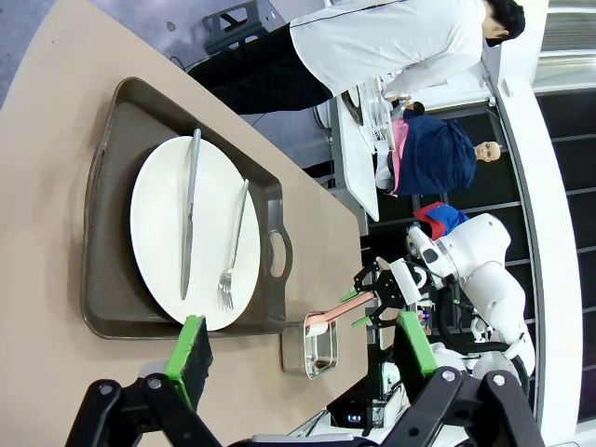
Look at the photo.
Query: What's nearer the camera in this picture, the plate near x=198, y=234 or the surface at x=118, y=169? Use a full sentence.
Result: Of the plate near x=198, y=234 and the surface at x=118, y=169, the shallower in depth is the surface at x=118, y=169.
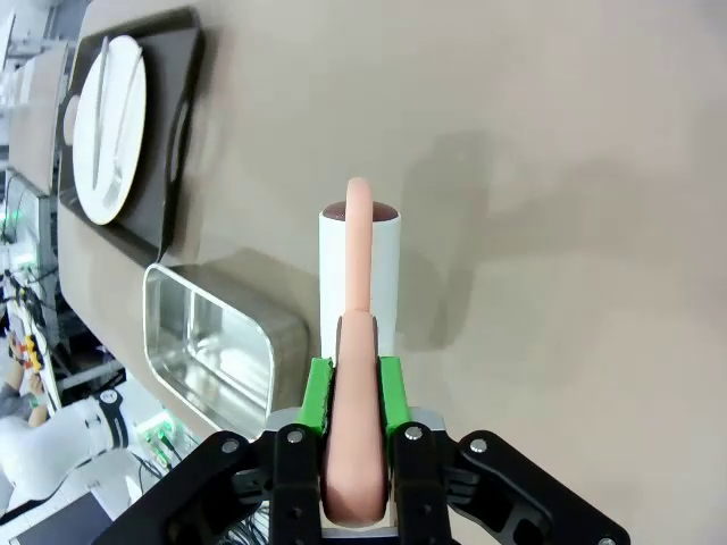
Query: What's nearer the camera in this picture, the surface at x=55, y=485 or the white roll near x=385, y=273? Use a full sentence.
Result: Of the surface at x=55, y=485 and the white roll near x=385, y=273, the shallower in depth is the white roll near x=385, y=273.
